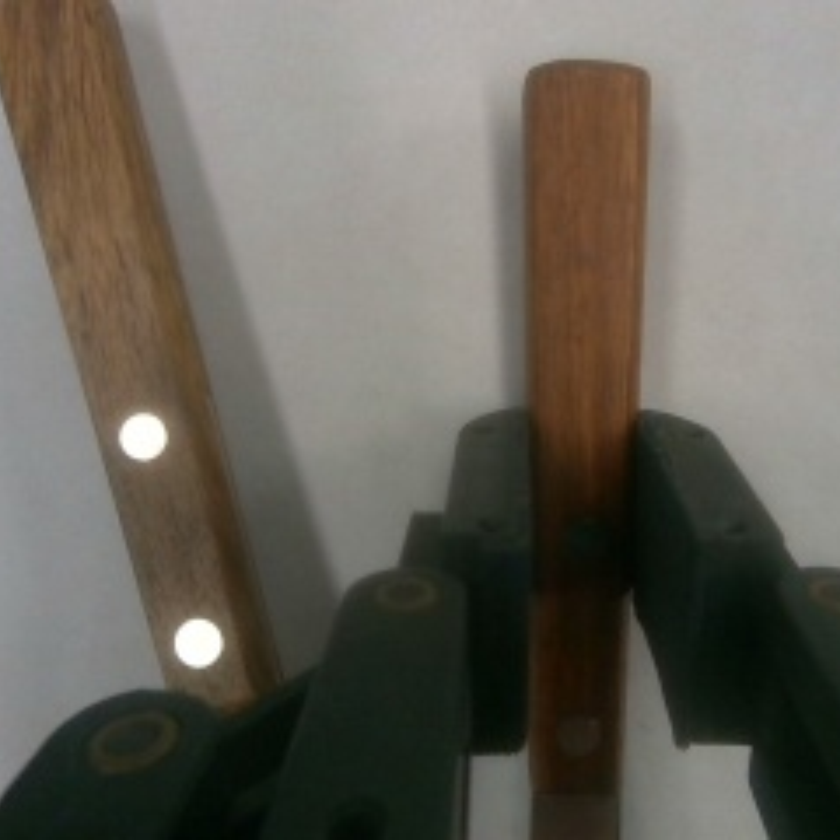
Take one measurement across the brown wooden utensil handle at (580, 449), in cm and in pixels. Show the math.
Actual span ≈ 1.1 cm
Opposite edges: (533, 449), (631, 449)
Apparent span = 631 − 533 = 98 px
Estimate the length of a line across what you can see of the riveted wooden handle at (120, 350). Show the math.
Actual span ≈ 1.5 cm
Opposite edges: (77, 363), (195, 330)
Apparent span = √((195 − 77)² + (363 − 330)²) = 123 px
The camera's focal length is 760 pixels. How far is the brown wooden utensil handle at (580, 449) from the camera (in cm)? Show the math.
Distance from the camera = focal length × actual span ÷ apparent span = 760 × 1.1 ÷ 98 = 8.5 cm
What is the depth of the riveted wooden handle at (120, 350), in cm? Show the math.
Distance from the camera = focal length × actual span ÷ apparent span = 760 × 1.5 ÷ 123 = 9.3 cm
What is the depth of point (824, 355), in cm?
11.4
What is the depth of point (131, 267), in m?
0.10
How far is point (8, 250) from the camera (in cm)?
10.8
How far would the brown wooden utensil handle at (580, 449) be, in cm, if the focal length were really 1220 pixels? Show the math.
Distance from the camera = focal length × actual span ÷ apparent span = 1220 × 1.1 ÷ 98 = 13.7 cm
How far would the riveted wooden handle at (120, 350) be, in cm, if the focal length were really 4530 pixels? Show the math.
Distance from the camera = focal length × actual span ÷ apparent span = 4530 × 1.5 ÷ 123 = 55.2 cm
